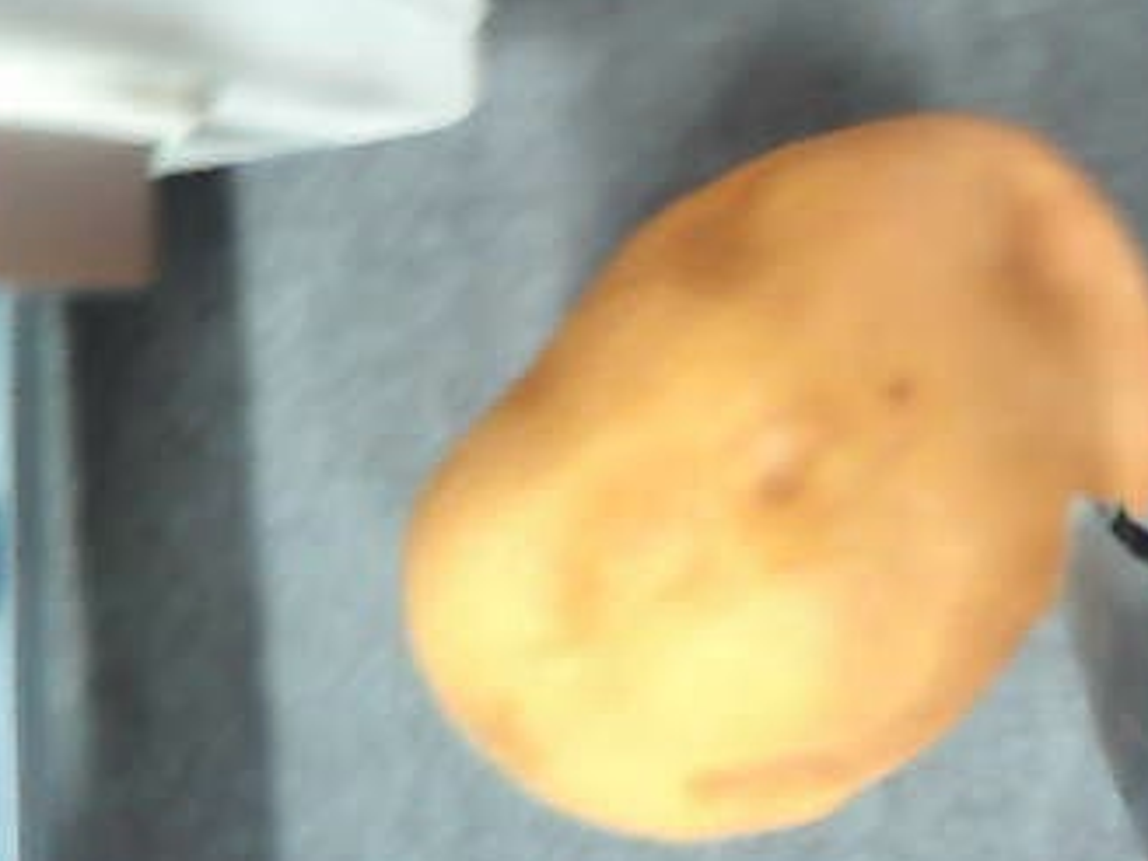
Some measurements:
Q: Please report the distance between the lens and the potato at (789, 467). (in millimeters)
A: About 156 mm.
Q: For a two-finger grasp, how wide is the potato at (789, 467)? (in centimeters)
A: About 6 cm.
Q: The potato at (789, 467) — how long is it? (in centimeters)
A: About 9 cm.
